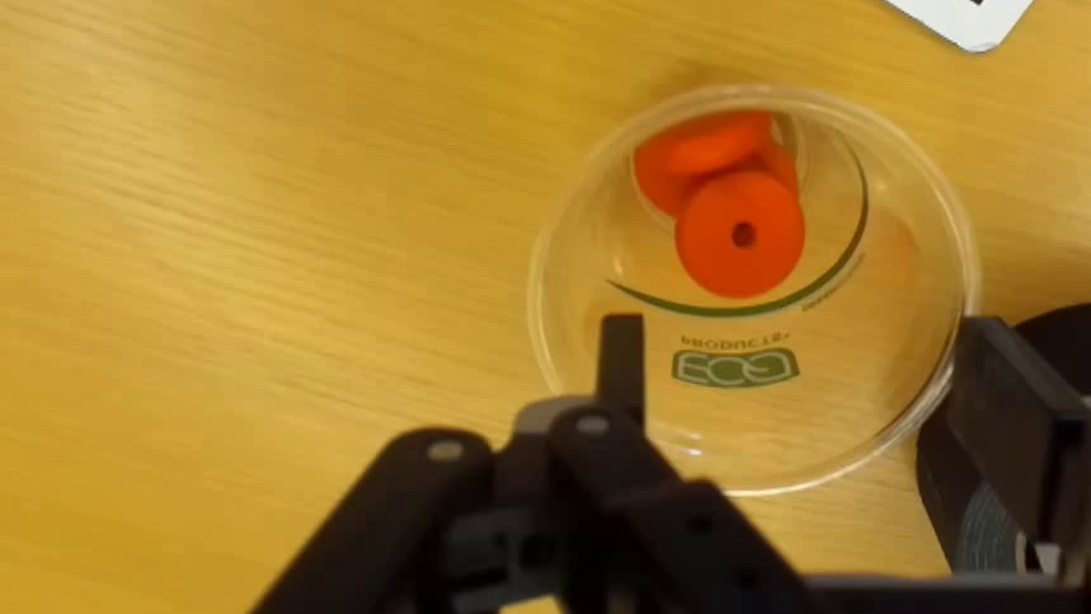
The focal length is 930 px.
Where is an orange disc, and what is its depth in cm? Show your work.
Location: (739, 225)
Endpoints: (676, 234), (804, 234)
Size in pixels = 804 - 676 = 128 px
Real size ~ 3.7 cm
Distance = focal length * real size / size in pixels = 930 * 3.7 / 128 = 26.9 cm
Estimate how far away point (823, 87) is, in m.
0.286
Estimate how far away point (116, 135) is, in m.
0.296
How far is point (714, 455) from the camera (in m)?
0.217
